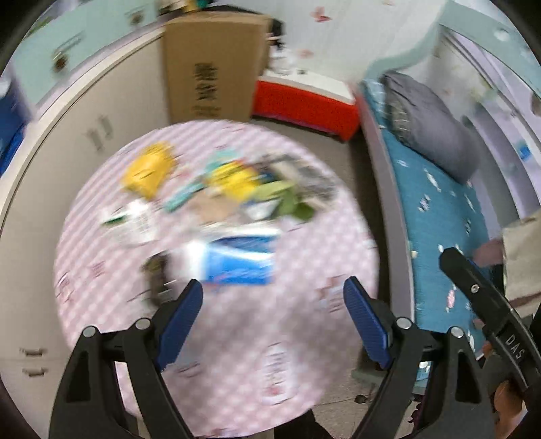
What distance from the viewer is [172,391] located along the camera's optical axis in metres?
0.190

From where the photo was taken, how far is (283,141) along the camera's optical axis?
39.7 centimetres

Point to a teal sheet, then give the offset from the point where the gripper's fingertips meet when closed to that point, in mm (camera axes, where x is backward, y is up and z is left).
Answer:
(440, 216), offset (-730, 87, -912)

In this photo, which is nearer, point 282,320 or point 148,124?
point 282,320

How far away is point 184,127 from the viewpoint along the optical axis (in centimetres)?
36.5

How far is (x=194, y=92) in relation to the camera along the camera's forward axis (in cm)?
82.8

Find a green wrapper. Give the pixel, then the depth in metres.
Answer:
(287, 199), 0.270 metres

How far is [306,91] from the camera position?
3.738 ft

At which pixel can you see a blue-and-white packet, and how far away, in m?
(240, 260), 0.276 m

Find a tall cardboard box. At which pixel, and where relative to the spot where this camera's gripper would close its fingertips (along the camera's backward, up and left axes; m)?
[213,64], offset (-0.561, 0.754, 0.261)

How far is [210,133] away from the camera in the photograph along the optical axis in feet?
1.214

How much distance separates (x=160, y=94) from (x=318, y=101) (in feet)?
3.175

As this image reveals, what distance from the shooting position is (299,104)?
121.2 cm

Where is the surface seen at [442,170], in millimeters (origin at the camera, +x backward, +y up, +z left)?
(-1079, 400, -1213)

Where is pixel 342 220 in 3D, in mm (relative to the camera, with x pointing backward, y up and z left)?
(-349, 10, -121)

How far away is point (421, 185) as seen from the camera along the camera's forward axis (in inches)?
36.01

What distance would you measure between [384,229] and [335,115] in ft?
2.792

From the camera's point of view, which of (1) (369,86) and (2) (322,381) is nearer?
(2) (322,381)

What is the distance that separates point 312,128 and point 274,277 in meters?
1.517

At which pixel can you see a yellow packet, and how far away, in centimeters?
(149,172), 26.5 centimeters

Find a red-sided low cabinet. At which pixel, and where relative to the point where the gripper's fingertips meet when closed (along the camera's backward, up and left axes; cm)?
(304, 105), offset (-108.8, 84.8, -21.8)

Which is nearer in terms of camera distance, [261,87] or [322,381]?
[322,381]

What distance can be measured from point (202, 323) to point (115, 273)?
151 millimetres
